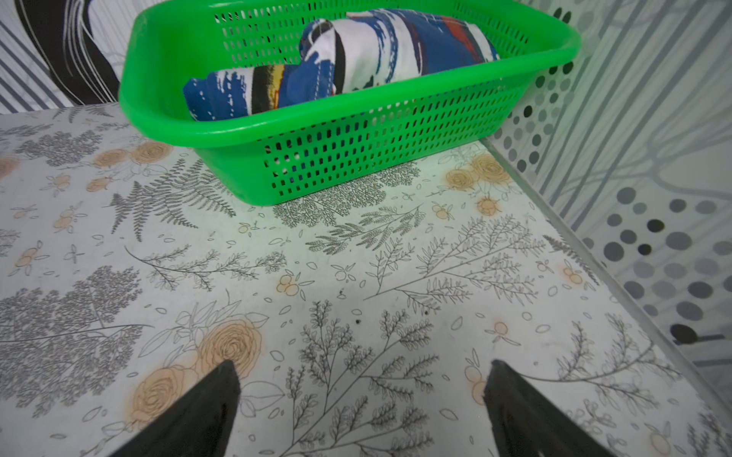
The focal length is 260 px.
> Depth to the pants seen at (x=357, y=59), please. I need it in centimeters. Digits only.
18.3
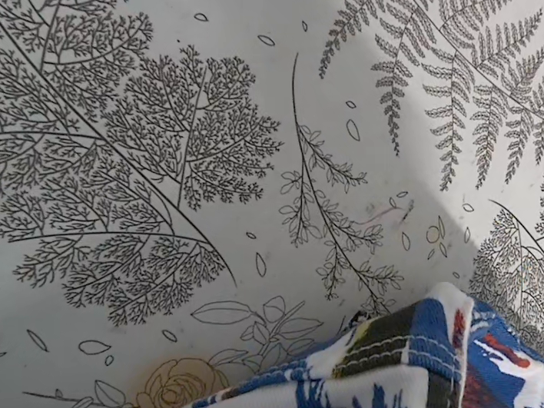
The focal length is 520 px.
> Depth to pixel (x=28, y=220), please. I need it in centimeters. Digits only.
18.2
